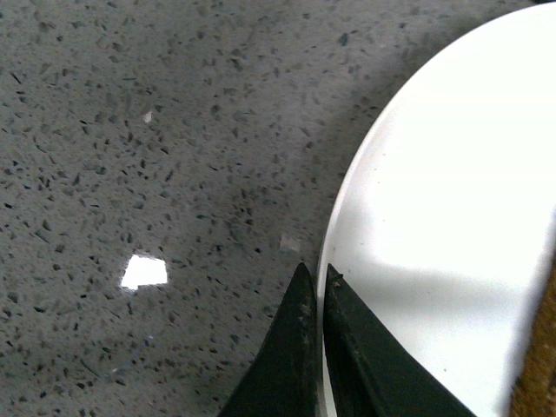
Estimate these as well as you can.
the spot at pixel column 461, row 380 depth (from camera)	116 millimetres
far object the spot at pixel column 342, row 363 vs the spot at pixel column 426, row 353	the spot at pixel column 426, row 353
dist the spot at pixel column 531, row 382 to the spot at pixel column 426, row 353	41 millimetres
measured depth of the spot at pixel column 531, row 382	119 millimetres
